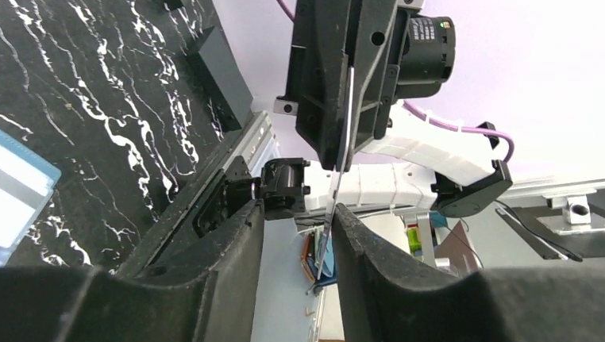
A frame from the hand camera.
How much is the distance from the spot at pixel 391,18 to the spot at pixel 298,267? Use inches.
29.4 in
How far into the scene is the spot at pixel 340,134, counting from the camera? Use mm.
171 mm
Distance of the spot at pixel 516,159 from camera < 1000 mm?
yes
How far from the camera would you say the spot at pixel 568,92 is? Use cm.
64.4 cm
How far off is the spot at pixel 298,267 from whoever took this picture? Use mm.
859 mm
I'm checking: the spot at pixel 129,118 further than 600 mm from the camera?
no
